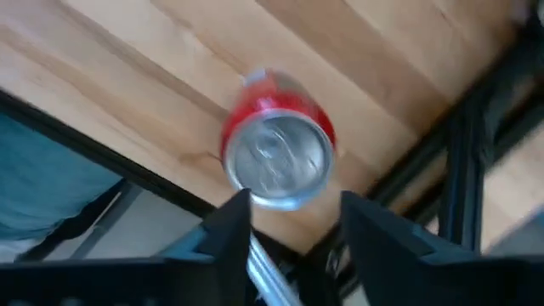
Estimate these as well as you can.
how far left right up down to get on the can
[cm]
1.0 cm to the left and 1.5 cm up.

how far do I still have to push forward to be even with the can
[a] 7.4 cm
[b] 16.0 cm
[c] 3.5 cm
c

